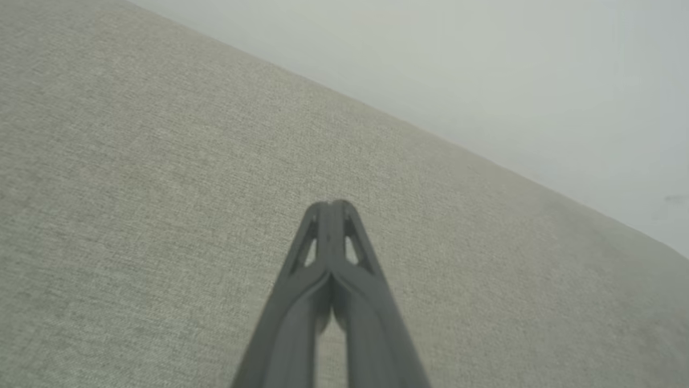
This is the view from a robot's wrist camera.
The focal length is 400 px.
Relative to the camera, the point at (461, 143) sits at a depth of 682 mm.
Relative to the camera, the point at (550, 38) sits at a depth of 565 mm.
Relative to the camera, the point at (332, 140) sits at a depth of 347 mm.
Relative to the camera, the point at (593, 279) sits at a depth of 372 mm.
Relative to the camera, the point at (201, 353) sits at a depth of 175 mm.
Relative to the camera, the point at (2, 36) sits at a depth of 266 mm.
